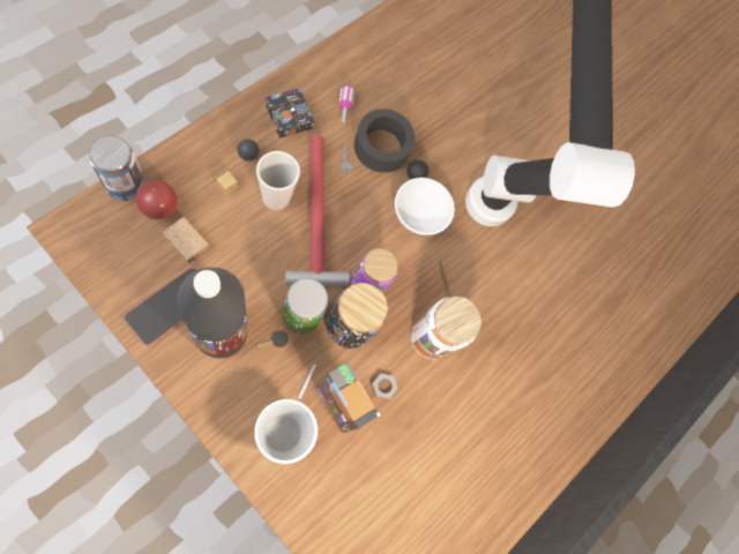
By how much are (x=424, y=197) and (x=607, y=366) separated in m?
0.467

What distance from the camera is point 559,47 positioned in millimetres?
1321

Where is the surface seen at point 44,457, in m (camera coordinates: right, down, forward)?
(-0.794, 0.441, 1.472)

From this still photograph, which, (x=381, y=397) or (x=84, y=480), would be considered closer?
(x=381, y=397)

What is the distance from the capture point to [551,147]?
48.93 inches

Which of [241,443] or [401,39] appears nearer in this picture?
[241,443]

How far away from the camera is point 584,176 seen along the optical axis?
0.753m

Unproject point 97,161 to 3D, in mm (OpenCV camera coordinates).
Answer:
(-424, -181, 939)

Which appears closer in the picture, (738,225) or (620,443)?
(620,443)

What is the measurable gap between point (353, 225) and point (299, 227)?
0.100m

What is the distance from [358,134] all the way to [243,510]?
98.9 centimetres

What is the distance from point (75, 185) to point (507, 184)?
48.94 inches

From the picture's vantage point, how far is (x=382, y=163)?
112.0cm

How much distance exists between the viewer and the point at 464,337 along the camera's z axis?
0.932 metres

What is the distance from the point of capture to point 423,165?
1129mm

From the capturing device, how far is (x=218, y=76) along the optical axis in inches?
72.82

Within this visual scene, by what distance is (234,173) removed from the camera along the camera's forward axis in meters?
1.102
